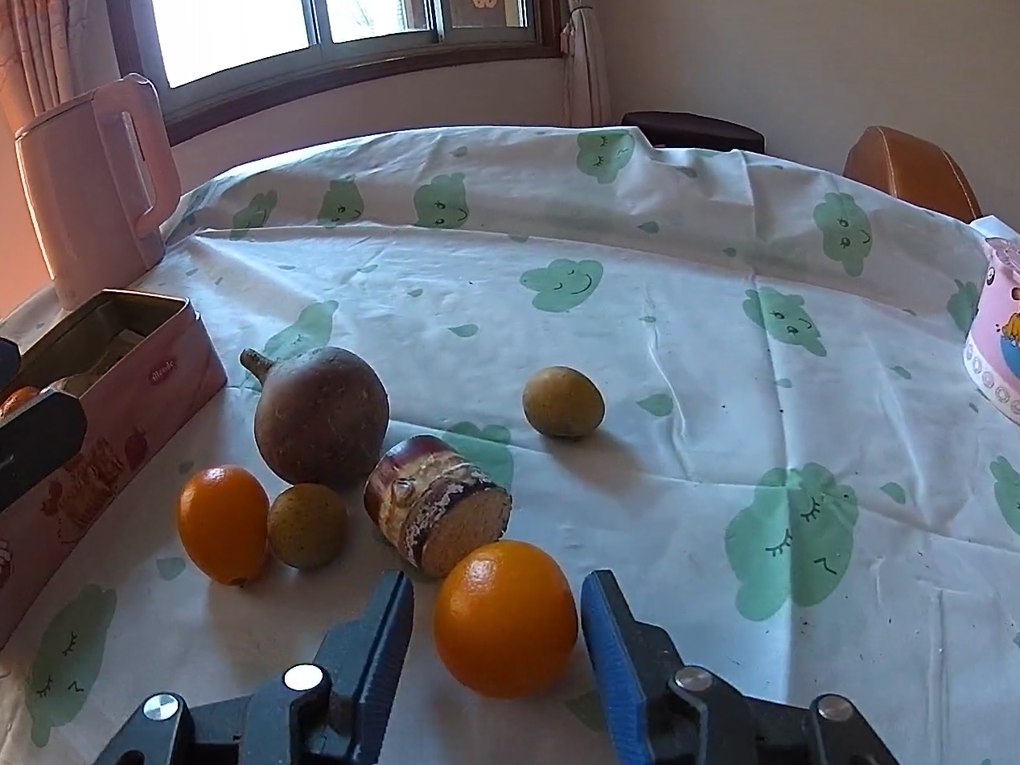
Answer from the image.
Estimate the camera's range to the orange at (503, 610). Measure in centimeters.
Roughly 10.3 cm from the viewpoint.

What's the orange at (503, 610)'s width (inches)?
About 1.3 in across.

